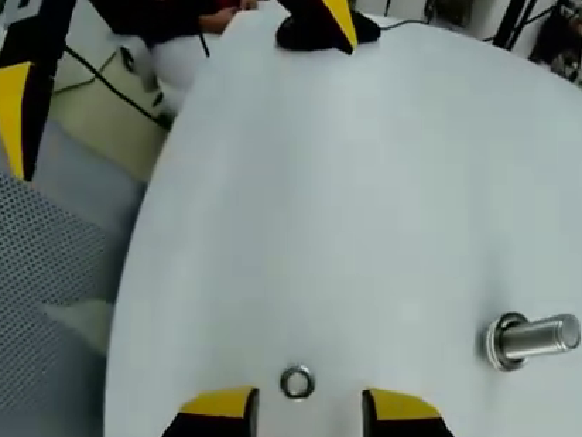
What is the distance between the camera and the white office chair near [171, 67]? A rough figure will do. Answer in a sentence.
The depth is 62 cm.
